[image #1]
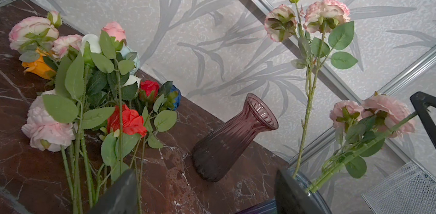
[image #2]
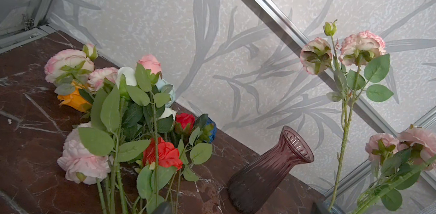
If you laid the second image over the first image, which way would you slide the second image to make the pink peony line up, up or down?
Up
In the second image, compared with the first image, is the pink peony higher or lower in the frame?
Lower
